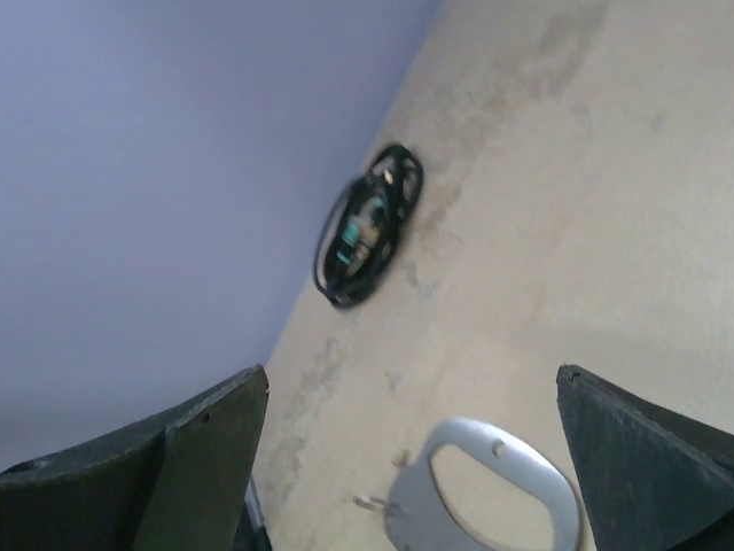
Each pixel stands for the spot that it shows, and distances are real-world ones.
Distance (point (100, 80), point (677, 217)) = 61.9 cm
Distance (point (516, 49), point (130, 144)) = 45.2 cm
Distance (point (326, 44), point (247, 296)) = 35.1 cm
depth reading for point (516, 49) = 41.1 cm
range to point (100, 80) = 59.8 cm
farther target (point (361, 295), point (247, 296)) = point (247, 296)
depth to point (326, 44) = 67.3 cm
